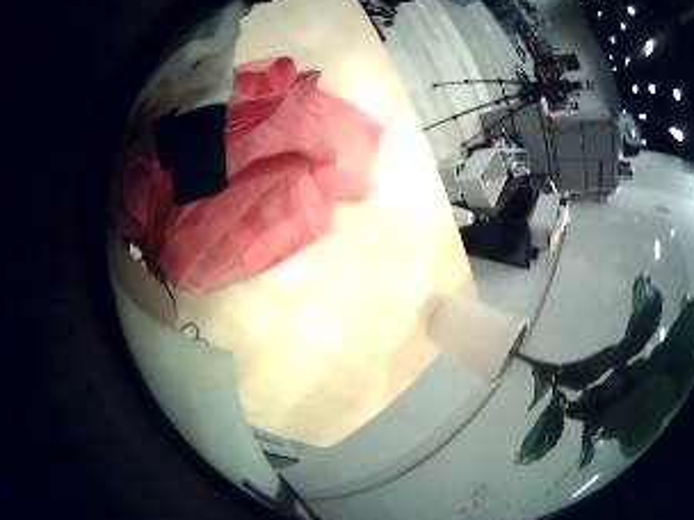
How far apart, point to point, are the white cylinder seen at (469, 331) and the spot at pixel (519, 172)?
~162.8 cm.

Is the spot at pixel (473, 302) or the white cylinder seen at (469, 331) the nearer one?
The white cylinder seen at (469, 331).

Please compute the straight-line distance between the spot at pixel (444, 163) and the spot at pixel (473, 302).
~122.8 cm.

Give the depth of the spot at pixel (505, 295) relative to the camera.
~77.3 cm.

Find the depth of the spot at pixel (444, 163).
~107.0 cm.

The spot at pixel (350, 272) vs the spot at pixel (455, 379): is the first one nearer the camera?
Yes.

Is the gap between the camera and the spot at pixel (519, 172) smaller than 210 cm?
Yes.

